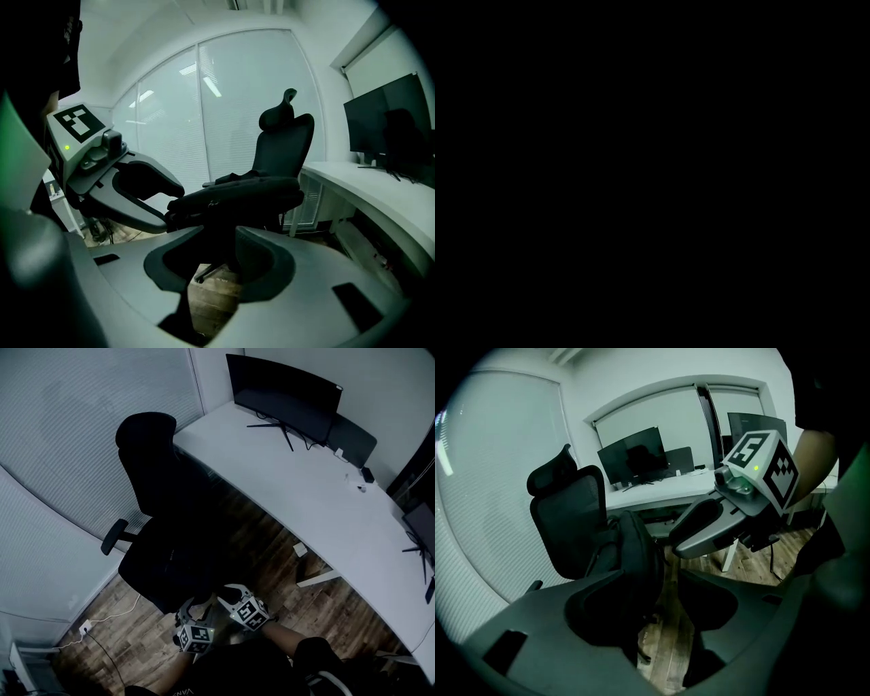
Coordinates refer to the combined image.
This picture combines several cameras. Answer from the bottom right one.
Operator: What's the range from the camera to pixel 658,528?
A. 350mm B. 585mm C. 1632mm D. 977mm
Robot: C
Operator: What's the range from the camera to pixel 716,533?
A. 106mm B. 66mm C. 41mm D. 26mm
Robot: A
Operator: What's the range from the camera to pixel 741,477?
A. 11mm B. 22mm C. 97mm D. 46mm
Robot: C
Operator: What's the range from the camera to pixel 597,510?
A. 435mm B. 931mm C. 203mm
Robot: A
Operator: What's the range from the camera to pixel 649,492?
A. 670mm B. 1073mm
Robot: A
